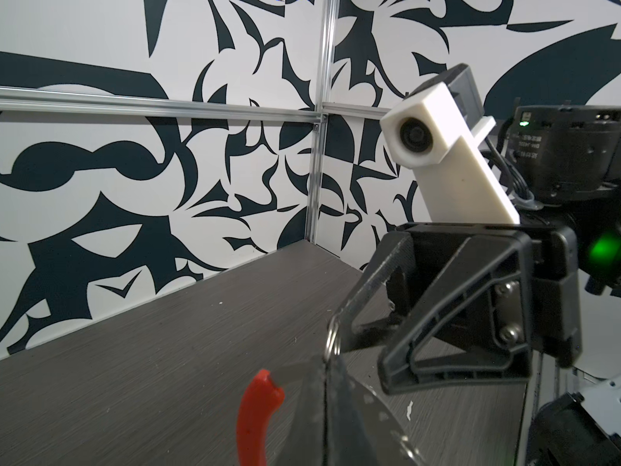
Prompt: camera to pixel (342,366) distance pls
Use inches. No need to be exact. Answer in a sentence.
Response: Pixel (342,366) appears at a camera distance of 3 inches.

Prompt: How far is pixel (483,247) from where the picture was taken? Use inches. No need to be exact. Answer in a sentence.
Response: The depth at pixel (483,247) is 5 inches.

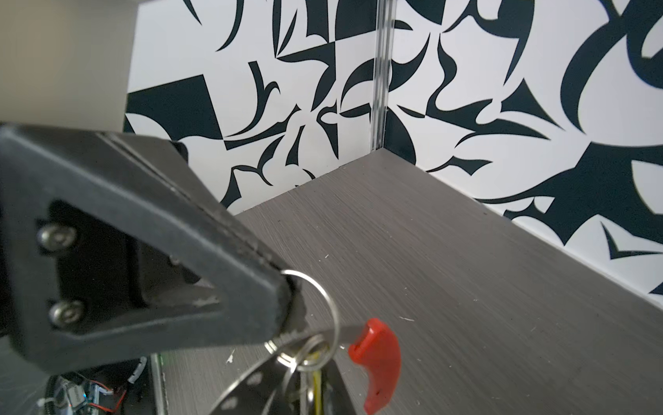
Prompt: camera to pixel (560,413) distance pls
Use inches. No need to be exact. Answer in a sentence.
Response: Pixel (560,413) appears at a camera distance of 14 inches.

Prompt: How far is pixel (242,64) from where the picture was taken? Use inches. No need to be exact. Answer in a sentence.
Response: The depth at pixel (242,64) is 23 inches.

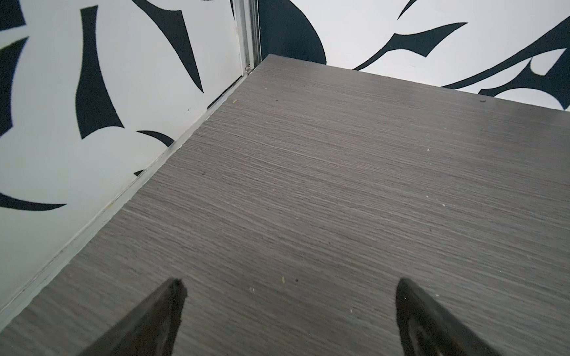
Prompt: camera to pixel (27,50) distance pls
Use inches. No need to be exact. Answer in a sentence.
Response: Pixel (27,50) appears at a camera distance of 7 inches.

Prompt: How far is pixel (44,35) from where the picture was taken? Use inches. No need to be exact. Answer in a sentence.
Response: The depth at pixel (44,35) is 7 inches.

